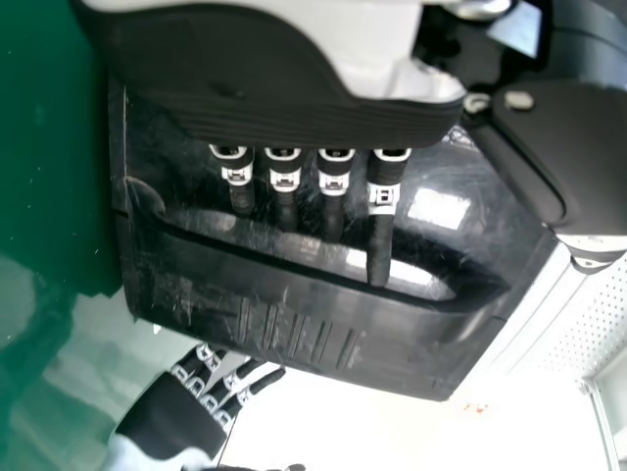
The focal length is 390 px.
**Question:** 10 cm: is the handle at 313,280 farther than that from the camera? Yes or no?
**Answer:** Yes.

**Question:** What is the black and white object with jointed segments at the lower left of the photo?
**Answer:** It is a robotic hand with jointed fingers.

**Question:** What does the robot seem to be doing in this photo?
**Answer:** It seems to be handling a large black plastic bin or tray-like object.

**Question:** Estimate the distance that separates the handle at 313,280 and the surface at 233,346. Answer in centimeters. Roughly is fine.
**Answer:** Approximately 9 cm.

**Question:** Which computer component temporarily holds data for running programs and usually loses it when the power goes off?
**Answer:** RAM

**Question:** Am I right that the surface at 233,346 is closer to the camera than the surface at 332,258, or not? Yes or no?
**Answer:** No.

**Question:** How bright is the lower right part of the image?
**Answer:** Very bright and overexposed

